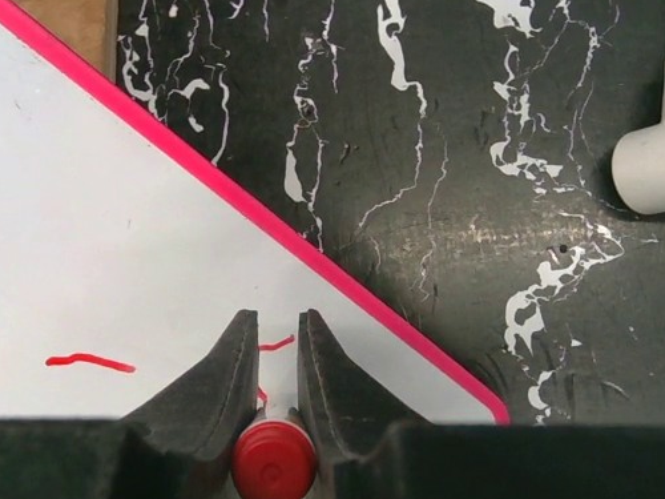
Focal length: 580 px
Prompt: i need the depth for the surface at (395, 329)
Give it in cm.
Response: 19.5

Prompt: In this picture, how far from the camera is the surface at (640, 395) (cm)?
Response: 24.5

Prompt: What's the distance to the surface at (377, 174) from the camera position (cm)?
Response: 27.9

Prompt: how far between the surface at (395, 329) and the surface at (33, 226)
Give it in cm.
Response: 11.6

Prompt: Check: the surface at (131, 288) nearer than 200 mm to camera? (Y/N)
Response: Y

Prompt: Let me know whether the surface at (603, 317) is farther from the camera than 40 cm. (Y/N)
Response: N

